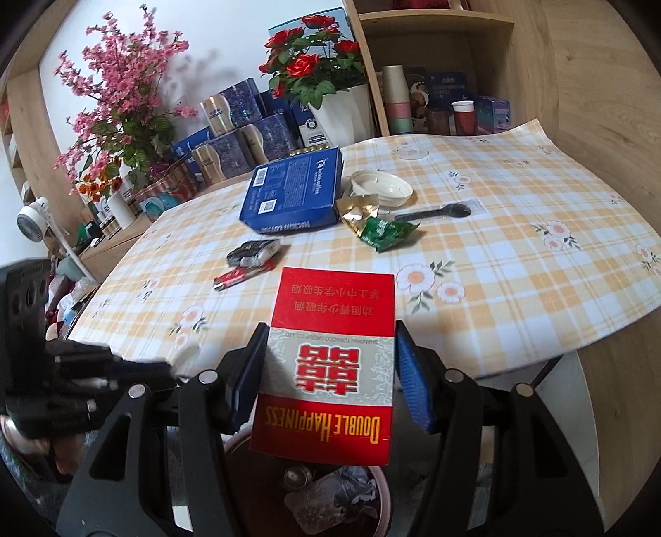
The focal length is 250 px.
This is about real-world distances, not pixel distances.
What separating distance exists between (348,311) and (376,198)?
218mm

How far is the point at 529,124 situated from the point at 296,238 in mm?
680

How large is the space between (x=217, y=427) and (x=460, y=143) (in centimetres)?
63.6

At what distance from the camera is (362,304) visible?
11.3 centimetres

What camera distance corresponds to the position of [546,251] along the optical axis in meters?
0.207

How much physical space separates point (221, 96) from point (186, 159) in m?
0.305

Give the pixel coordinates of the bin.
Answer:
[386, 500]

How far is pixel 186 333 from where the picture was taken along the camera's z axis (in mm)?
264

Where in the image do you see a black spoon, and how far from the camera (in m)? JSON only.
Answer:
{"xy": [433, 212], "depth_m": 0.310}

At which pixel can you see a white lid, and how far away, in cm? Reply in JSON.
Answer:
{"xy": [382, 186], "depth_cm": 37.6}

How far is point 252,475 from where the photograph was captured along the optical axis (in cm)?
31.0

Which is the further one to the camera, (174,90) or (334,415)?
(174,90)

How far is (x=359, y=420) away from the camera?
8.5cm

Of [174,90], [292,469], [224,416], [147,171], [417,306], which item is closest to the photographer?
[224,416]

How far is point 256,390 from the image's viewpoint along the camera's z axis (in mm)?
90

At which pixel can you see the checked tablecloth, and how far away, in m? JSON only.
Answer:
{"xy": [516, 256], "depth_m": 0.218}

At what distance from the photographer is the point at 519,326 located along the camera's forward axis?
0.165m

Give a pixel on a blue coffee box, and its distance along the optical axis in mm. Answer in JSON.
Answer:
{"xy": [293, 194], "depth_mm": 349}

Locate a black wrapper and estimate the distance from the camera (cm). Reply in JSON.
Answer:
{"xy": [254, 252], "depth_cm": 30.4}

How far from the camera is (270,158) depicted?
2.839 feet

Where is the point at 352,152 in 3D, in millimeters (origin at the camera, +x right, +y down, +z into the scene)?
(52, -276, 582)

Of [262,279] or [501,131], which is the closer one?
[262,279]

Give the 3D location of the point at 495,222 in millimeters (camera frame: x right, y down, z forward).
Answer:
(205, -53, 266)
